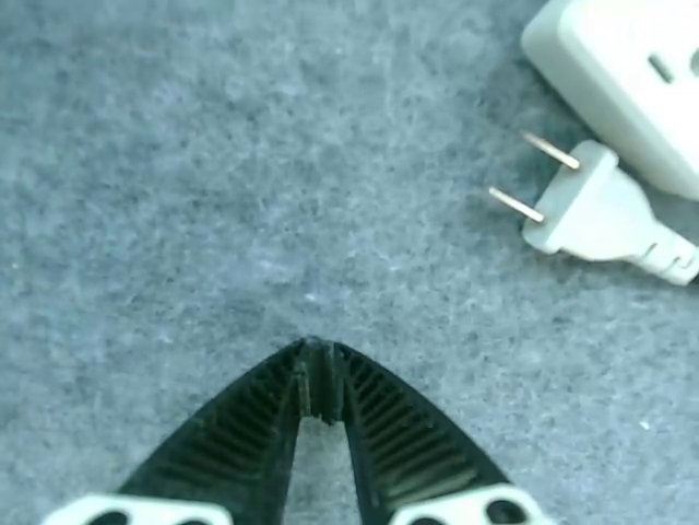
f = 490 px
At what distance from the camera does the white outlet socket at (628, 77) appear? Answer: about 3.4 in
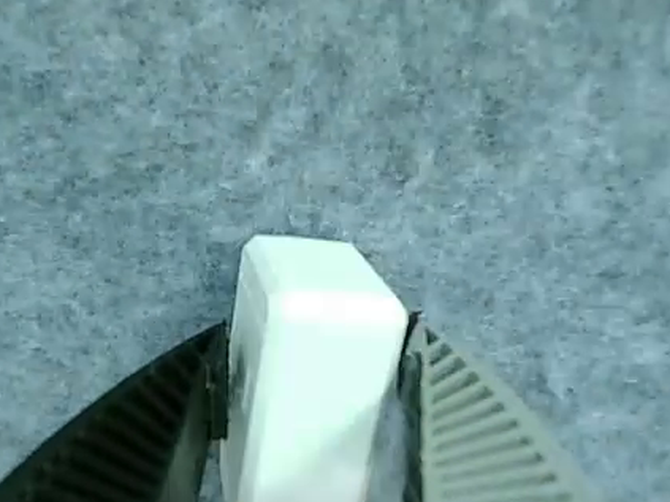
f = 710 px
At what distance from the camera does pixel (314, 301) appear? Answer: about 4.0 in
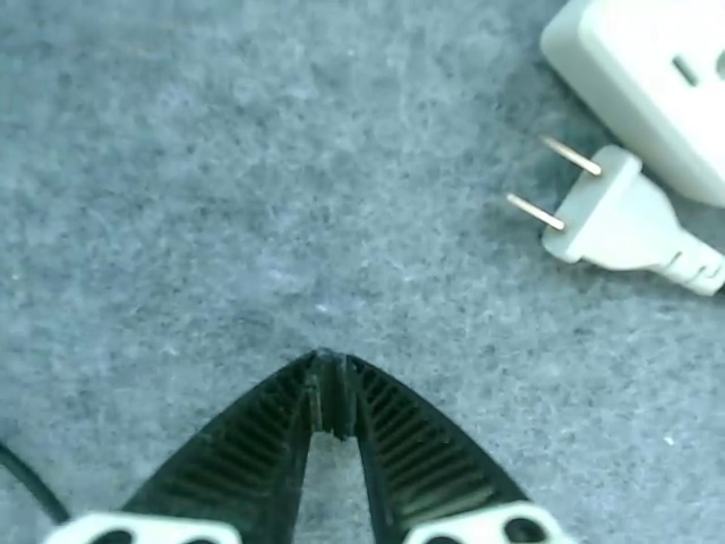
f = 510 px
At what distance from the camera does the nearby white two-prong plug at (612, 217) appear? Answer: about 4.0 in
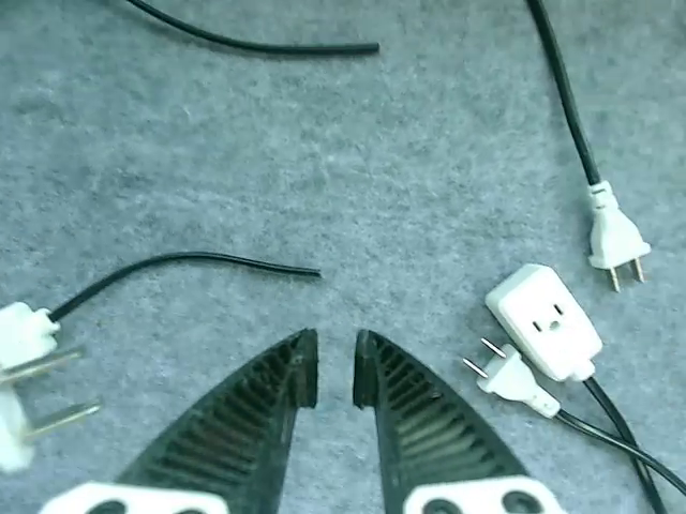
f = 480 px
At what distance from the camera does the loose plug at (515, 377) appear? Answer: about 8.8 in
